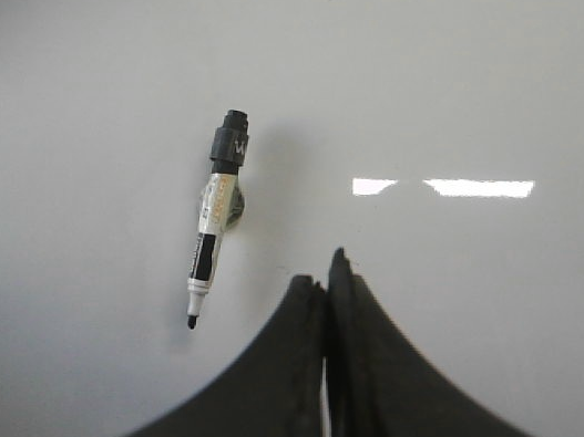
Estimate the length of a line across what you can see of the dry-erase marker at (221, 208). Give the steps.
Actual size ≈ 11.4 cm
Edges: (208, 290), (237, 111)
Size in the image = √((237 - 208)² + (290 - 111)²) = 181 px
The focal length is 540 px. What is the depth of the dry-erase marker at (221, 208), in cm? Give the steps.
Depth = focal length × actual size / size in the image = 540 × 11.4 / 181 = 34.0 cm
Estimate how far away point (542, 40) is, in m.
0.378
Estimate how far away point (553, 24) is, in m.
0.380
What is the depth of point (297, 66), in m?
0.374
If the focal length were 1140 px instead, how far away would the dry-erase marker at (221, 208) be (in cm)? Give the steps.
Depth = focal length × actual size / size in the image = 1140 × 11.4 / 181 = 71.8 cm
